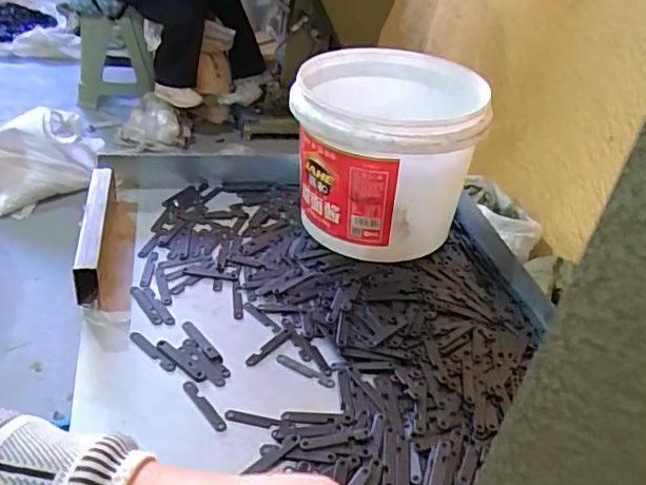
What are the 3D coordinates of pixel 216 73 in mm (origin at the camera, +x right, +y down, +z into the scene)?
(-442, -702, 2486)

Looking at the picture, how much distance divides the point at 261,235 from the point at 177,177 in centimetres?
13.4

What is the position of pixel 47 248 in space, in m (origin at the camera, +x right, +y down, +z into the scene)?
(-0.821, 0.017, 1.786)

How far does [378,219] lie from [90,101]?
237.8cm

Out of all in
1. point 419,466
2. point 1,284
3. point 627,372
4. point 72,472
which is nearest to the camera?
point 627,372

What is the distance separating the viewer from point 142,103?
7.772ft

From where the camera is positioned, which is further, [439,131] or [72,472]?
[439,131]

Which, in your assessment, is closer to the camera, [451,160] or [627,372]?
[627,372]

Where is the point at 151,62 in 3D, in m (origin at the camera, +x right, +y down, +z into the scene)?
(-0.708, -0.740, 2.467)

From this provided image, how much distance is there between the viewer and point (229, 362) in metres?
0.472

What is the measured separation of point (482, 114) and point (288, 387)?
28.9 centimetres

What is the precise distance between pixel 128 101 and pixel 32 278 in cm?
106.8

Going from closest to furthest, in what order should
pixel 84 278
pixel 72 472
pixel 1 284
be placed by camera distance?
pixel 72 472 < pixel 84 278 < pixel 1 284

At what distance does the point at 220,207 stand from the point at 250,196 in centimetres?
4.4

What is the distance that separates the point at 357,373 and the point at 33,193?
1.745 m

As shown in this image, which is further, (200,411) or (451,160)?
(451,160)

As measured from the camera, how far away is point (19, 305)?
1.641m

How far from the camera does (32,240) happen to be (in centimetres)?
182.9

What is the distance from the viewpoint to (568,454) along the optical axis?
8.2 cm

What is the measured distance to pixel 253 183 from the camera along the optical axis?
0.695m

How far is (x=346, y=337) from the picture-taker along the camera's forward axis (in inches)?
19.93

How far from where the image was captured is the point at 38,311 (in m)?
1.628

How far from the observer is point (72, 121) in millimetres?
2037
